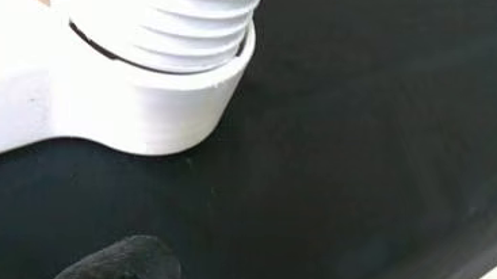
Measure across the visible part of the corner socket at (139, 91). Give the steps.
Actual size: about 6.3 cm
Opposite edges: (51, 94), (235, 88)
Size in the image = sqrt((235 - 51)^2 + (94 - 88)^2) = 184 px
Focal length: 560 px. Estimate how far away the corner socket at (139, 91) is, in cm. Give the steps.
Distance = focal length * actual size / size in the image = 560 * 6.3 / 184 = 19.2 cm
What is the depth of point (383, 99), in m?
0.275
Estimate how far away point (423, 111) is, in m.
0.281
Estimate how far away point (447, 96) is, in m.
0.295
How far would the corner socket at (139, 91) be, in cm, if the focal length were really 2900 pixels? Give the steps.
Distance = focal length * actual size / size in the image = 2900 * 6.3 / 184 = 99.3 cm
